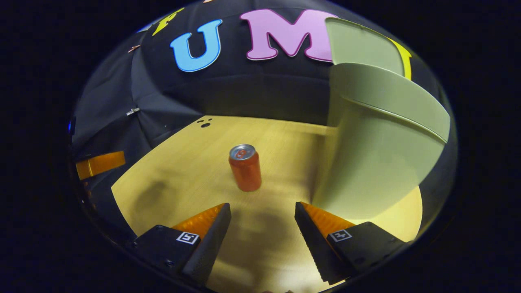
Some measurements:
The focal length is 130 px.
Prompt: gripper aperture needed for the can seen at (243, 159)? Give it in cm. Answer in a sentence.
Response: In reality, the can seen at (243, 159) is 5.8 centimetres wide.

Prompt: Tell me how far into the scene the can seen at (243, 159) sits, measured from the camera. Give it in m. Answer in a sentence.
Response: From the lens, the can seen at (243, 159) is about 0.243 metres away.

